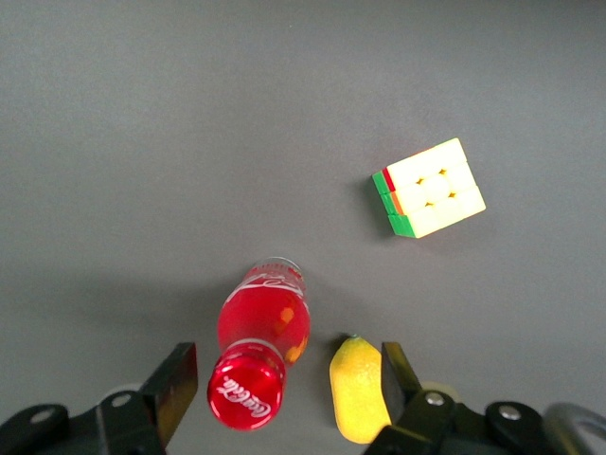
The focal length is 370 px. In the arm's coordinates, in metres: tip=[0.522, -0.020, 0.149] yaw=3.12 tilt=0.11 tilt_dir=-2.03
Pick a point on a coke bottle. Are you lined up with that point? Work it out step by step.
Coke bottle: pixel (260, 345)
Spot straight below the gripper: (284, 353)
Offset right in the image ≈ -0.009 m
Offset up in the image ≈ 0.009 m
Image right, in the arm's axes = (cos(yaw), sin(yaw)) = (cos(3.12), sin(3.12)) = (-1.000, 0.022)
Image up, in the arm's axes = (-sin(yaw), cos(yaw)) = (-0.022, -1.000)
Move = offset right × image right + offset up × image up = -0.009 × (-1.000, 0.022) + 0.009 × (-0.022, -1.000) = (0.009, -0.009) m
Target = tip + move = (0.522, -0.020) + (0.009, -0.009) = (0.531, -0.029) m
Length of the move = √(0.009² + (-0.009)²) = 0.013 m
Lined up (within 0.02 m)? 0.013 < 0.02, so yes
